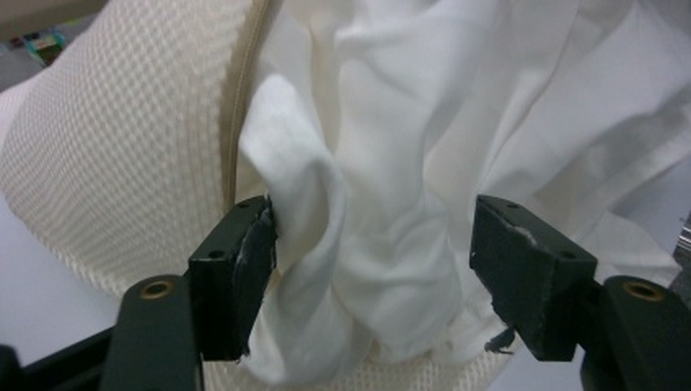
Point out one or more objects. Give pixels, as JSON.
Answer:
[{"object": "cloth", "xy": [383, 202]}]

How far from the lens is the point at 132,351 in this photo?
53 mm
